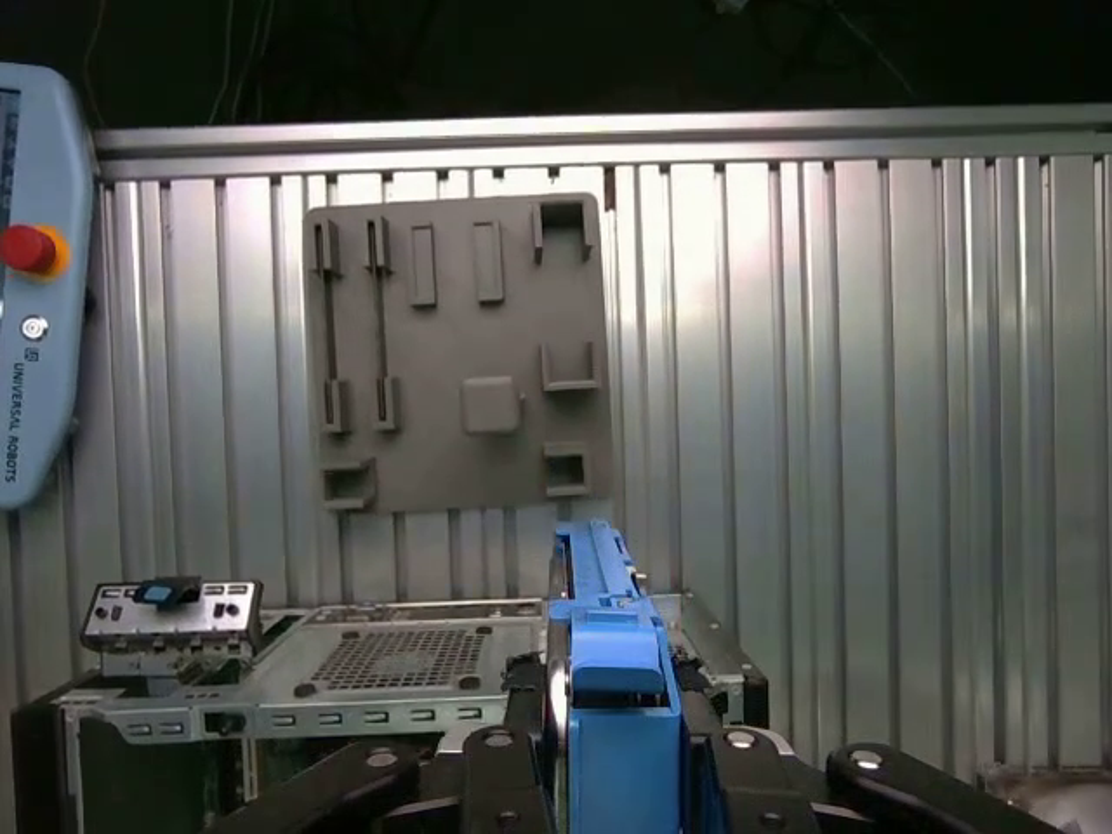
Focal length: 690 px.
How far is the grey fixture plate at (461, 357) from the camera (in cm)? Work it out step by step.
True size ≈ 21.5 cm
Opposite edges: (451, 201), (467, 508)
Apparent size = √((467 − 451)² + (508 − 201)²) = 307 px
Distance = focal length × true size / apparent size = 690 × 21.5 / 307 = 48.3 cm
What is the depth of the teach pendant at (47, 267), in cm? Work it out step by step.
True size ≈ 27.0 cm
Opposite edges: (47, 68), (47, 475)
Apparent size = 475 − 68 = 407 px
Distance = focal length × true size / apparent size = 690 × 27.0 / 407 = 45.8 cm
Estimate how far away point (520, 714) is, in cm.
12.6
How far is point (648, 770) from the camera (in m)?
0.123
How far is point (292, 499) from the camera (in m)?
0.493
